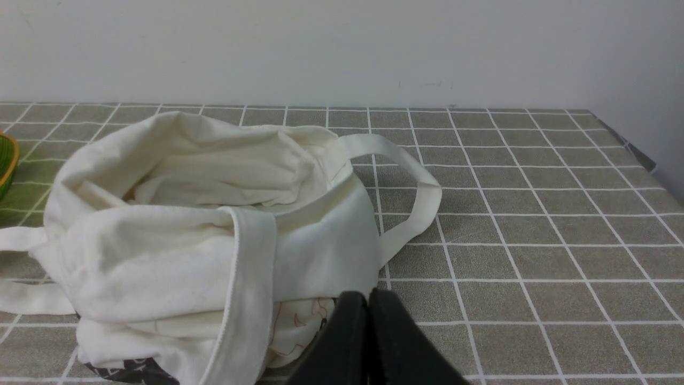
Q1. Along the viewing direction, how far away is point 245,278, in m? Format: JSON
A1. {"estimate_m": 0.242}

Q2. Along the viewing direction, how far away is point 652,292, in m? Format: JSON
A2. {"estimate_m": 0.364}

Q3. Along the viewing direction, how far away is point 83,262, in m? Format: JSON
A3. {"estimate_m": 0.241}

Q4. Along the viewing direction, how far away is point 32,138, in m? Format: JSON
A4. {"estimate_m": 0.494}

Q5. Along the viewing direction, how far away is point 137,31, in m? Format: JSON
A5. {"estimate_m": 0.510}

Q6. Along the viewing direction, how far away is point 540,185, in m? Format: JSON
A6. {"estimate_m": 0.470}

